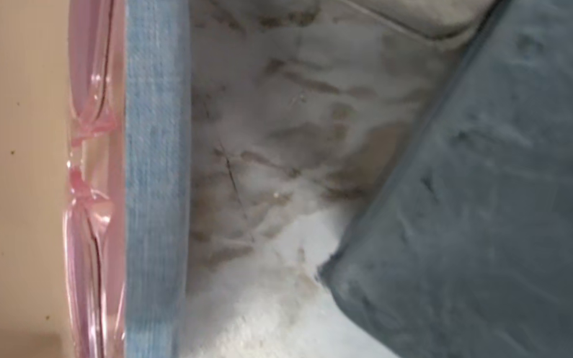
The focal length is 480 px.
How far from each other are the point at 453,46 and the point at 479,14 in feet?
0.043

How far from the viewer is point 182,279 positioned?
11.8 centimetres

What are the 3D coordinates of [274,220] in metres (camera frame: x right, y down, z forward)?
(-0.005, 0.012, 0.158)

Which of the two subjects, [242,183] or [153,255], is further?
[242,183]

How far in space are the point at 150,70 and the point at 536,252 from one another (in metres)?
0.085

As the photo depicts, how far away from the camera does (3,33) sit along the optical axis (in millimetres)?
131

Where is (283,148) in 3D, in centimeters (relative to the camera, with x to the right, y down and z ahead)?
(-0.2, -0.9, 15.4)

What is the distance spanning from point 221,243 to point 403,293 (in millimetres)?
62

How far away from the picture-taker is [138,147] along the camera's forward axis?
0.342 feet

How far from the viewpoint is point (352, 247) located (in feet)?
0.409

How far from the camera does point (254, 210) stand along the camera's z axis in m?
0.158

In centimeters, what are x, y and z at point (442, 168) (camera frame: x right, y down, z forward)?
(3.1, -0.3, 11.5)

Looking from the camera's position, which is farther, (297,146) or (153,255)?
(297,146)

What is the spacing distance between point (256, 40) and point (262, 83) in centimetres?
1.3

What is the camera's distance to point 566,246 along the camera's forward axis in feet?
0.374

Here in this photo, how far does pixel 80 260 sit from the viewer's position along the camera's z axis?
13.7cm

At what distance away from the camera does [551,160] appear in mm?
112

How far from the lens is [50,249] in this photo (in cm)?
15.3

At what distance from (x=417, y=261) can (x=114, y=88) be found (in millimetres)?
77

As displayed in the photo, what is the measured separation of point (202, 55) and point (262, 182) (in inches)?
1.66

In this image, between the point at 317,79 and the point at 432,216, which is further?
the point at 317,79
